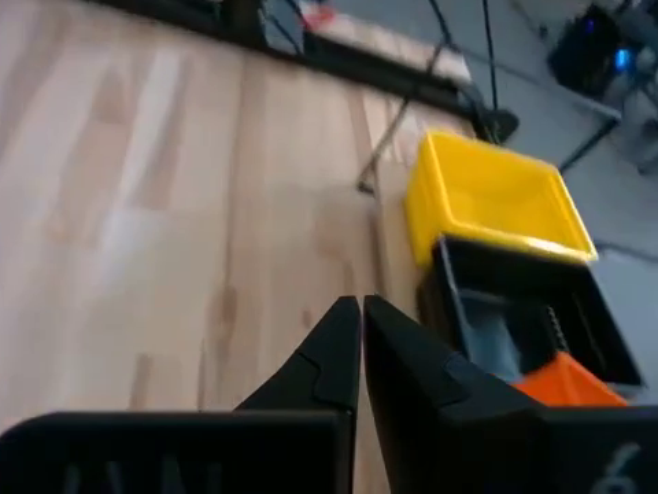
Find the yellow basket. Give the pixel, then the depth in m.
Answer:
(494, 199), 0.455 m

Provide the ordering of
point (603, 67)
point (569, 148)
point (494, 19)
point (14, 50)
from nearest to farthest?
point (14, 50) < point (569, 148) < point (603, 67) < point (494, 19)

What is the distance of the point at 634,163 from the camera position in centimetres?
280.3

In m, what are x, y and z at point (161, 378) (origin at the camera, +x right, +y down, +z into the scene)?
(-0.115, 0.089, 0.305)

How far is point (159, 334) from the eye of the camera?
321mm

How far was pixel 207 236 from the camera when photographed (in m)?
0.384

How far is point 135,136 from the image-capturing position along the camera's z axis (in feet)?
1.368

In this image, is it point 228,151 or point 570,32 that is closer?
point 228,151

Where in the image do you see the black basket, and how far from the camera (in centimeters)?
(529,316), 39.3 centimeters

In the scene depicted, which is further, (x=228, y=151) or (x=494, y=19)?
(x=494, y=19)

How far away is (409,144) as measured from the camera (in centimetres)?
57.1

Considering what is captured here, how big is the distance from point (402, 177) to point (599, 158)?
2.736m

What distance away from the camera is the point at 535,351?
14.69 inches

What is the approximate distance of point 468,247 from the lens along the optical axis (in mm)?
343

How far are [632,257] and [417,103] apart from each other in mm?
2065

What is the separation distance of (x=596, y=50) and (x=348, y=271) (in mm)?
3293

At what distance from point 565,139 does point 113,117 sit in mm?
2795

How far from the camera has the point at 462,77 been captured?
70.6 cm

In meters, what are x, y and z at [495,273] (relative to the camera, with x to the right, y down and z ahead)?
(0.136, 0.022, 0.367)
